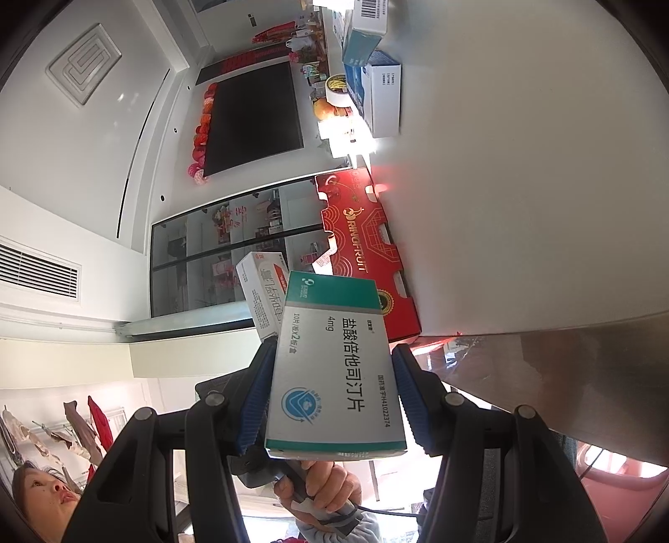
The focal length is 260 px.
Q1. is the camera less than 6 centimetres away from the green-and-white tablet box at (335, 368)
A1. nope

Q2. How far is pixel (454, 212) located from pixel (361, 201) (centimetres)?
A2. 22.1 centimetres

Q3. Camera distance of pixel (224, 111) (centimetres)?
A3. 237.6 centimetres

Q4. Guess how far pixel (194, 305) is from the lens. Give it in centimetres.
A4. 191.7 centimetres

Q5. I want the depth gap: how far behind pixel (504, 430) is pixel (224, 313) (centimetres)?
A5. 136.3 centimetres

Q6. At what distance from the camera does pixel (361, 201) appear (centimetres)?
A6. 35.3 centimetres

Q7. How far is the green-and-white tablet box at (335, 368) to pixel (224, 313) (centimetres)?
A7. 148.2 centimetres

